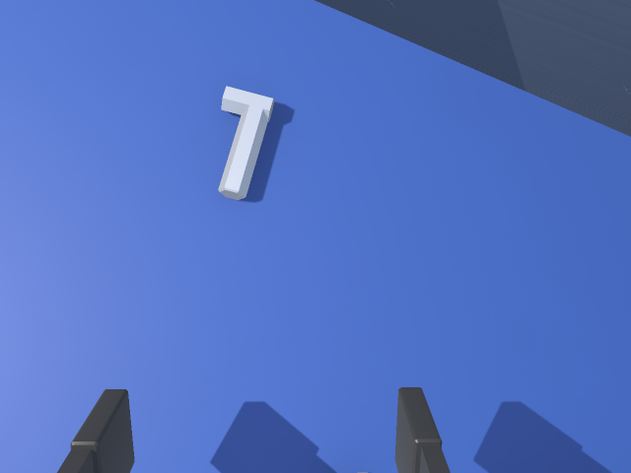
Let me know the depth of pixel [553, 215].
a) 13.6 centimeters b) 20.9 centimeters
b)
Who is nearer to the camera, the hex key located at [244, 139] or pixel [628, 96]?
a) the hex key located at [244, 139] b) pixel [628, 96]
a)
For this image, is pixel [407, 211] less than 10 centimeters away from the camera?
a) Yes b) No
b)
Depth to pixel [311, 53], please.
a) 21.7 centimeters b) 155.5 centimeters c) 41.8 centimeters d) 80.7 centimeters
a)
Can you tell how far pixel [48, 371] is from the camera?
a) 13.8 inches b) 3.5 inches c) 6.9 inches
c)
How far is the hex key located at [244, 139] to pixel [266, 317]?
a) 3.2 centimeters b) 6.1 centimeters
b)
